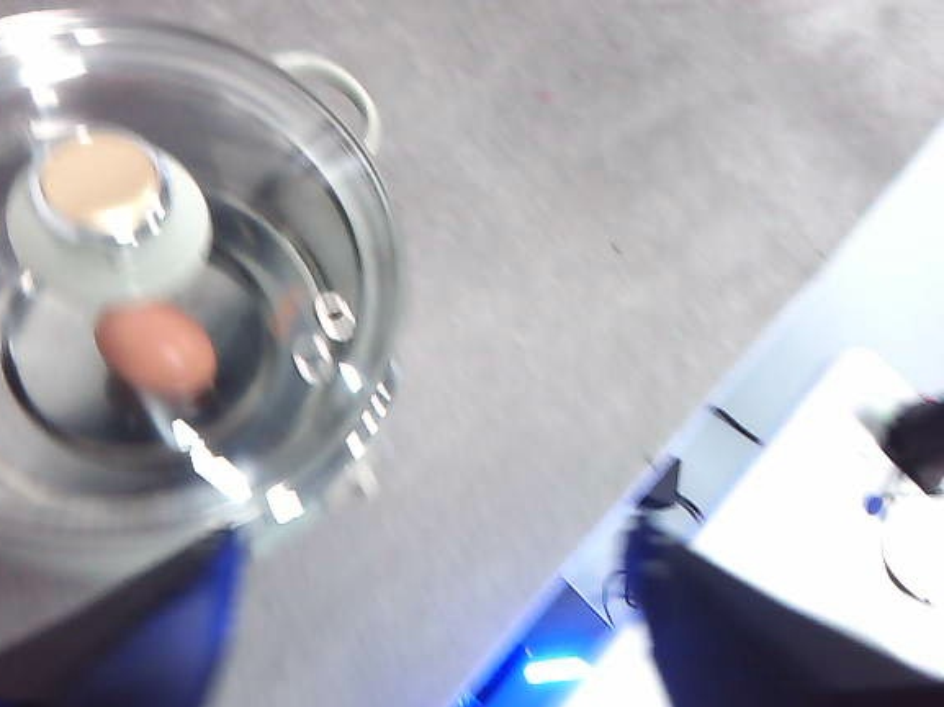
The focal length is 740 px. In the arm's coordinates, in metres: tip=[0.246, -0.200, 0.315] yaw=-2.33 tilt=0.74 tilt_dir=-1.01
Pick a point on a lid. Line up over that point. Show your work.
Lid: at (149, 265)
Spot straight below the gripper: (313, 633)
Gap right in the image ≈ -0.077 m
Gap up in the image ≈ 0.122 m
Image right, in the arm's axes = (cos(yaw), sin(yaw)) = (cos(-2.33), sin(-2.33)) = (-0.688, -0.725)
Image up, in the arm's axes = (-sin(yaw), cos(yaw)) = (0.725, -0.688)
Move = gap right × image right + gap up × image up = -0.077 × (-0.688, -0.725) + 0.122 × (0.725, -0.688) = (0.141, -0.028) m
Goal = tip + move = (0.246, -0.200) + (0.141, -0.028) = (0.387, -0.228) m
Distance to move = √(0.141² + (-0.028)²) = 0.144 m
Already lined up (within 0.02 m)? 0.144 ≥ 0.02, so no
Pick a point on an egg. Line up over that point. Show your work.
Egg: at (152, 344)
Spot straight below the gripper: (313, 633)
Gap right in the image ≈ -0.089 m
Gap up in the image ≈ 0.129 m
Image right, in the arm's axes = (cos(yaw), sin(yaw)) = (cos(-2.33), sin(-2.33)) = (-0.688, -0.725)
Image up, in the arm's axes = (-sin(yaw), cos(yaw)) = (0.725, -0.688)
Move = gap right × image right + gap up × image up = -0.089 × (-0.688, -0.725) + 0.129 × (0.725, -0.688) = (0.155, -0.024) m
Goal = tip + move = (0.246, -0.200) + (0.155, -0.024) = (0.401, -0.224) m
Distance to move = √(0.155² + (-0.024)²) = 0.157 m
Already lined up (within 0.02 m)? 0.157 ≥ 0.02, so no
